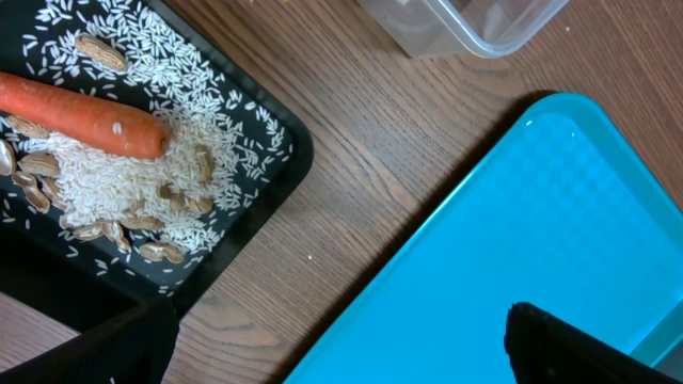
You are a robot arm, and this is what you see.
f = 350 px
**Question:** What's the planar correction from the current tool axis to the carrot?
**Answer:** 144 millimeters to the left and 25 millimeters up.

**Question:** How far in the gripper's pointing direction does the black tray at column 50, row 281 lie beyond the fingertips?
**Answer:** 103 millimeters.

**Question:** Sideways adjustment for the black tray?
**Answer:** 188 millimeters to the left.

